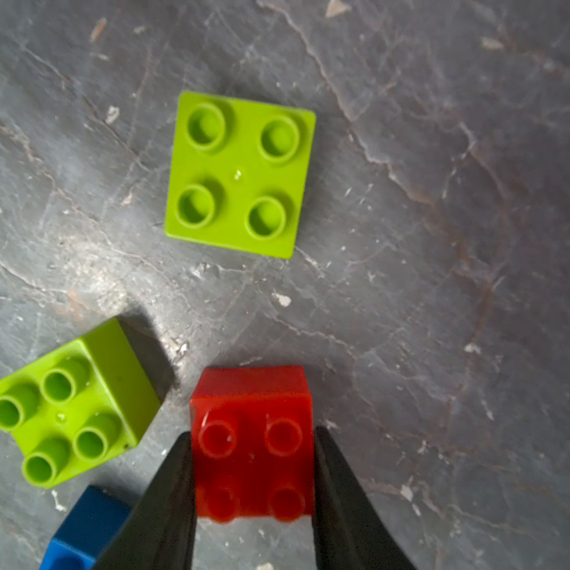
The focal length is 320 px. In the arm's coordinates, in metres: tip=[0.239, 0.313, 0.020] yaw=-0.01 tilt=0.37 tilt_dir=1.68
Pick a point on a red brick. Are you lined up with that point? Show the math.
Red brick: at (251, 394)
Where the gripper would land: (253, 460)
Error right in the image ~ 0.000 m
Error up in the image ~ 0.024 m
Image right, in the arm's axes = (cos(yaw), sin(yaw)) = (cos(-0.01), sin(-0.01)) = (1.000, -0.010)
Image up, in the arm's axes = (-sin(yaw), cos(yaw)) = (0.010, 1.000)
Move = error right * image right + error up * image up = 0.000 * (1.000, -0.010) + 0.024 * (0.010, 1.000) = (0.000, 0.024) m
New position = tip + move = (0.239, 0.313) + (0.000, 0.024) = (0.239, 0.337) m
Distance to move = sqrt(0.000**2 + 0.024**2) = 0.024 m
Lined up (within 0.02 m)? 0.024 >= 0.02, so no
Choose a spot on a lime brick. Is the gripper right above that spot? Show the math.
Lime brick: at (239, 172)
Where the gripper would land: (253, 460)
Error right in the image ~ -0.004 m
Error up in the image ~ 0.075 m
Image right, in the arm's axes = (cos(yaw), sin(yaw)) = (cos(-0.01), sin(-0.01)) = (1.000, -0.010)
Image up, in the arm's axes = (-sin(yaw), cos(yaw)) = (0.010, 1.000)
Move = error right * image right + error up * image up = -0.004 * (1.000, -0.010) + 0.075 * (0.010, 1.000) = (-0.003, 0.075) m
New position = tip + move = (0.239, 0.313) + (-0.003, 0.075) = (0.236, 0.388) m
Distance to move = sqrt((-0.003)**2 + 0.075**2) = 0.075 m
Lined up (within 0.02 m)? 0.075 >= 0.02, so no
